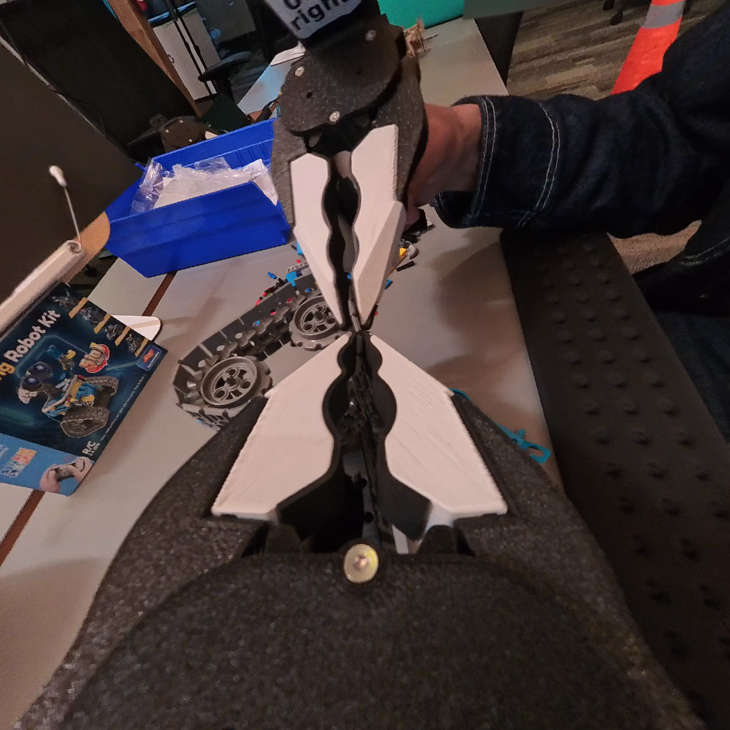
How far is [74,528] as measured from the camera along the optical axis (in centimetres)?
29.6

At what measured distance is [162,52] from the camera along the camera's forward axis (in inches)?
120.08

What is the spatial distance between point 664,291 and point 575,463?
249 mm

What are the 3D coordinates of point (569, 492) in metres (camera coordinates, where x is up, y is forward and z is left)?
(-0.087, 0.209, -0.139)

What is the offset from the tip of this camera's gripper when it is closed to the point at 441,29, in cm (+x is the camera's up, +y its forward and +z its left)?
(99.7, 77.1, -23.0)

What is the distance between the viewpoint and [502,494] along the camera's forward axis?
0.219 ft

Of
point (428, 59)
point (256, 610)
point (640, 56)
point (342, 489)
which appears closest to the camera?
point (256, 610)

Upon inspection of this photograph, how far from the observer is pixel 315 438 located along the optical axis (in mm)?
80

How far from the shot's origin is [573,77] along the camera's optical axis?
203.6 centimetres

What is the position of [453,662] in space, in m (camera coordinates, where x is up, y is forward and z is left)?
(-0.040, 0.041, -0.012)

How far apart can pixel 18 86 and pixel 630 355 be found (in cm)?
63.0

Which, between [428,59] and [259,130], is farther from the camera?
[428,59]

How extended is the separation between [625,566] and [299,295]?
9.71 inches

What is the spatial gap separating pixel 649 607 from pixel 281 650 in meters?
0.224

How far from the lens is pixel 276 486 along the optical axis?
0.068 meters

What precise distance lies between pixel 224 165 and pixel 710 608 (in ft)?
2.316

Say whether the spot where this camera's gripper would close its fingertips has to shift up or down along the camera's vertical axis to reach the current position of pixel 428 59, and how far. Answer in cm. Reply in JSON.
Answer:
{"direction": "up", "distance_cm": 78.6}

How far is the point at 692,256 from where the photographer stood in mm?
277

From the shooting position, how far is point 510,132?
9.83 inches

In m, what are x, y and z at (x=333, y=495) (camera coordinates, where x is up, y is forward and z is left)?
(-0.030, 0.071, 0.007)

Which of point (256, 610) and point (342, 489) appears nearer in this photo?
point (256, 610)

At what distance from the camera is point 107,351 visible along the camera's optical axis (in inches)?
13.81

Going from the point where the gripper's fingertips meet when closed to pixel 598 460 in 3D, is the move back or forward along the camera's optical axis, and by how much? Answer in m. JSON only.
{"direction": "forward", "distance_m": 0.053}

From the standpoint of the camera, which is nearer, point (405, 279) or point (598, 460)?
point (598, 460)

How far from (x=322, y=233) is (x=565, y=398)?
0.213 meters

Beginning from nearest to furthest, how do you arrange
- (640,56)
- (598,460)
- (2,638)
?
(598,460) < (2,638) < (640,56)

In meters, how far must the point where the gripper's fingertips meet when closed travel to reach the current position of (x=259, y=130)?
0.555
